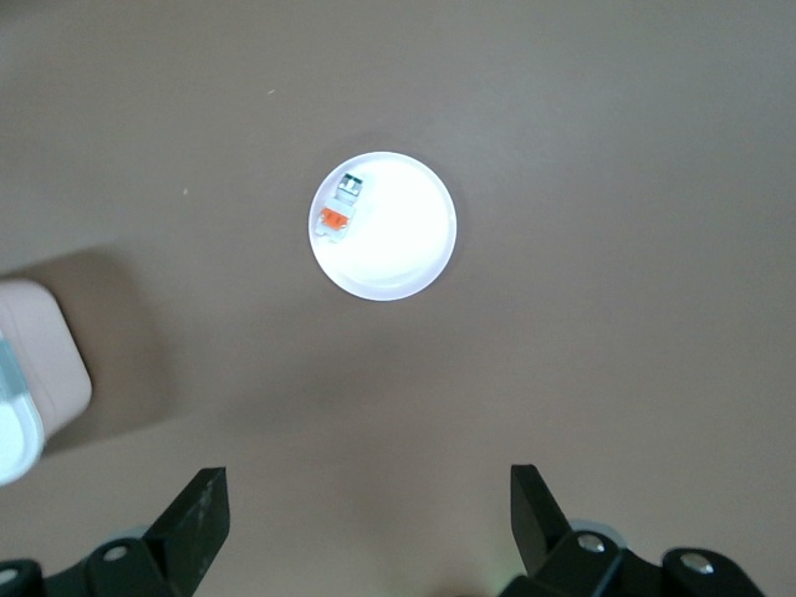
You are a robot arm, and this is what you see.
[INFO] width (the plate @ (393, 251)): 18 centimeters
